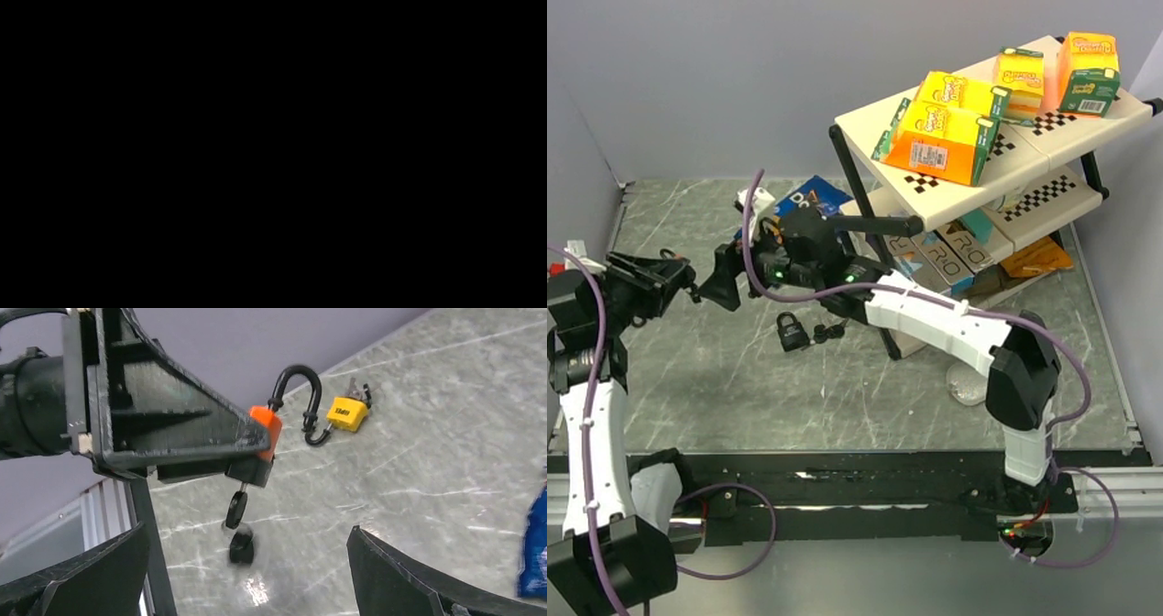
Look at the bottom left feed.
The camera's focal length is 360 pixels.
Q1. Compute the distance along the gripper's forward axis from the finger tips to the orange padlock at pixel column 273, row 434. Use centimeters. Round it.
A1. 7 cm.

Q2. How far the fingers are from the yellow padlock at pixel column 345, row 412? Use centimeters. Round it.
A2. 39 cm.

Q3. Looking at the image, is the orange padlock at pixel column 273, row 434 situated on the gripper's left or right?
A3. Right.

